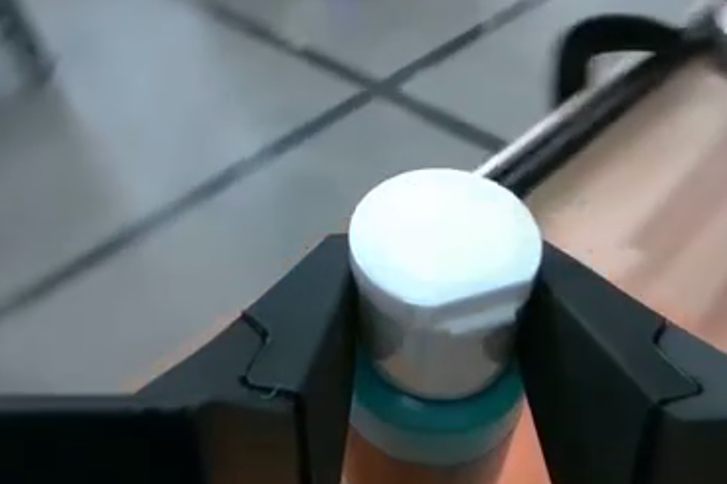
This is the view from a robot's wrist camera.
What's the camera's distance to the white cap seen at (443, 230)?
About 89 mm
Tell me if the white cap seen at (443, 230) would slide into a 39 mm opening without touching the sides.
Yes
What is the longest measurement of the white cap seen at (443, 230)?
About 33 mm
